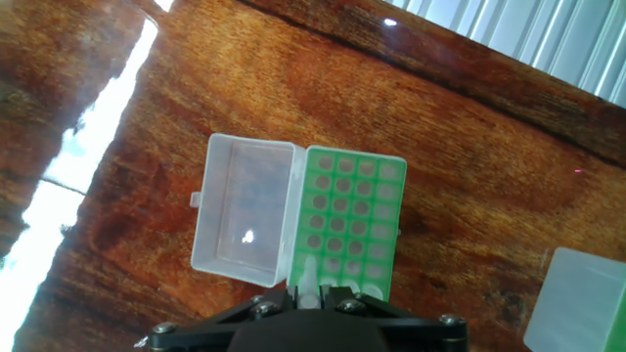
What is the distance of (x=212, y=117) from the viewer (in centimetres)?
50.5

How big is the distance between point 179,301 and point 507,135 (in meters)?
0.422

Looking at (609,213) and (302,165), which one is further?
(609,213)

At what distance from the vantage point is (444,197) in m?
0.511

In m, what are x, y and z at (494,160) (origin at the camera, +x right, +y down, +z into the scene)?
(0.206, -0.013, 0.512)

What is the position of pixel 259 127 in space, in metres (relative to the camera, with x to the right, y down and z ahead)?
(-0.065, -0.051, 0.506)

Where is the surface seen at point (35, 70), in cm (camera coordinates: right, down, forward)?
(-31.6, -11.4, 50.0)

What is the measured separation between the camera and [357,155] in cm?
37.5

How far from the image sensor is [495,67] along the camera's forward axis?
512mm

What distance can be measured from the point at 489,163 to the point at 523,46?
14.2cm

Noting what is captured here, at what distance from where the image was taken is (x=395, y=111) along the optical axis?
50.9 centimetres

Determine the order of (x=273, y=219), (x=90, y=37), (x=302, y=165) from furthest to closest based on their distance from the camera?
1. (x=90, y=37)
2. (x=273, y=219)
3. (x=302, y=165)

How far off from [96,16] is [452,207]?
0.460 m

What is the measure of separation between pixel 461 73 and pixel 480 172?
11.6 cm

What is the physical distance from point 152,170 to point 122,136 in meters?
0.051

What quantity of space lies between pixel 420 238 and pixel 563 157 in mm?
191

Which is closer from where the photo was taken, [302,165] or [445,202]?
[302,165]

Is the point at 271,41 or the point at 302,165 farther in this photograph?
the point at 271,41

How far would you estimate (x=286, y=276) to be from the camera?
0.388 meters

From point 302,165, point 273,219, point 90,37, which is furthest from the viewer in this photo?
point 90,37

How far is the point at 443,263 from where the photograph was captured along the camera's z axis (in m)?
0.511

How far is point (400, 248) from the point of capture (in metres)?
0.510

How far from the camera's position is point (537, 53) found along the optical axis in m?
0.515
